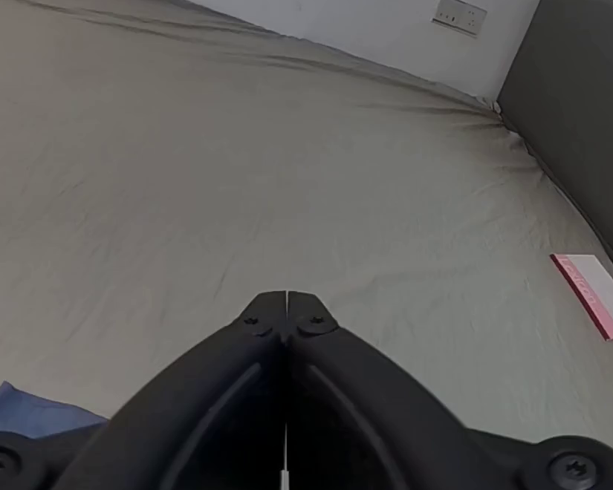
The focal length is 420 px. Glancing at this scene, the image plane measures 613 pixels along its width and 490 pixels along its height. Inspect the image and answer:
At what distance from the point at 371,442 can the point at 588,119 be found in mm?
1144

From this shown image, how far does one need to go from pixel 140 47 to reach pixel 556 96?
1141mm

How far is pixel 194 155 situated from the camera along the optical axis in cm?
63.2

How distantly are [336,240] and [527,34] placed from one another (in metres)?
1.134

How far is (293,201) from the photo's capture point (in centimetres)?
63.2

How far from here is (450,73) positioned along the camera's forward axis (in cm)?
133.1

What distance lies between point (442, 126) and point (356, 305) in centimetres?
71.4

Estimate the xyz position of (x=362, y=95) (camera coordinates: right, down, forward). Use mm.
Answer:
(148, -382, 1035)

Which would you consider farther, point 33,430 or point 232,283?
point 232,283

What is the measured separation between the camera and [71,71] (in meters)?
0.682

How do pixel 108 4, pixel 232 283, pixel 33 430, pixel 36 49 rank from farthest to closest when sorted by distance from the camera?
pixel 108 4
pixel 36 49
pixel 232 283
pixel 33 430

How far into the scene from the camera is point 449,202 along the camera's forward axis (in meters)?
0.770

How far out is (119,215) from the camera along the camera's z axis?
1.628 ft

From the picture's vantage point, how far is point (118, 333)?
39.2cm

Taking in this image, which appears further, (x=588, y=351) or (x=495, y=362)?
(x=588, y=351)

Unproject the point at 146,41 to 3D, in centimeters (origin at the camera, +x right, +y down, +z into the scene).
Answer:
(-39.2, -47.2, 87.6)

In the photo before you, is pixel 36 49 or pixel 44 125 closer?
pixel 44 125

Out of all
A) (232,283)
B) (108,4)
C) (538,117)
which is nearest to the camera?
(232,283)

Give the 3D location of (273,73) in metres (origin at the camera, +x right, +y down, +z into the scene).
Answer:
(-0.081, -0.412, 0.959)

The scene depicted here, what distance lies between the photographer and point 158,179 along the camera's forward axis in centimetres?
56.8

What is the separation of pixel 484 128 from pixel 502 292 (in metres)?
0.714

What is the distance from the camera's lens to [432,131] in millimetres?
1010

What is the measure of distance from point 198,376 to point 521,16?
61.11 inches
